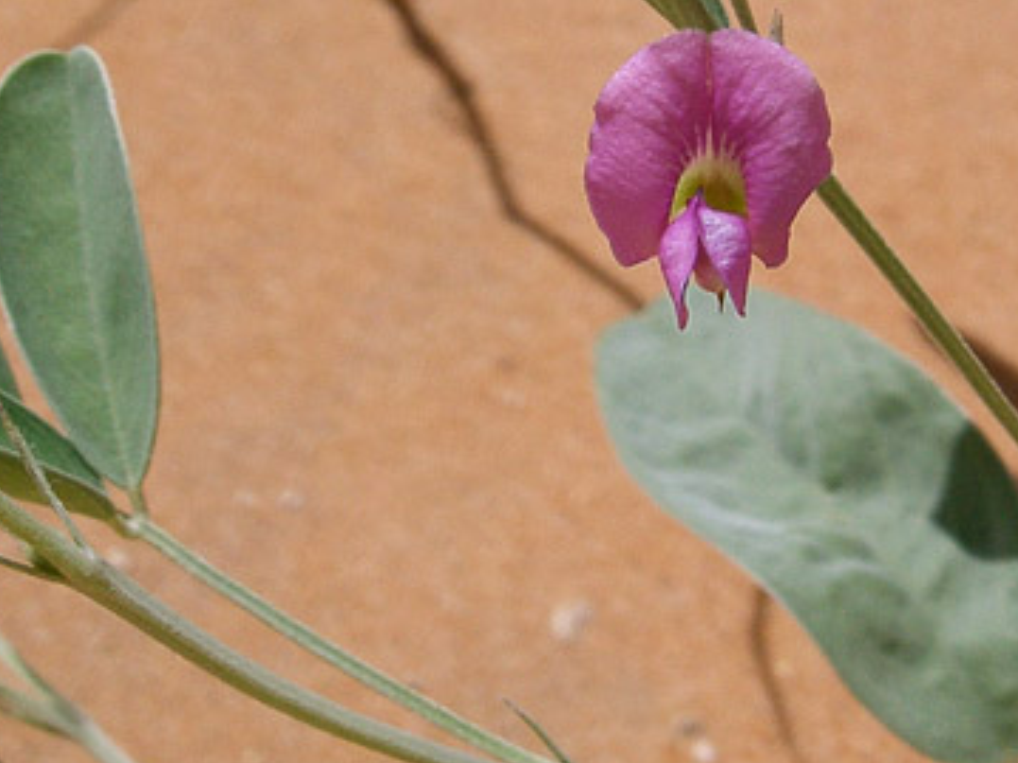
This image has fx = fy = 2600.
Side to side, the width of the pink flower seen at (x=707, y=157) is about 14 mm.
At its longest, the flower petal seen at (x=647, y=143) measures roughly 12 mm.
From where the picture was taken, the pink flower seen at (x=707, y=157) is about 132 mm away.
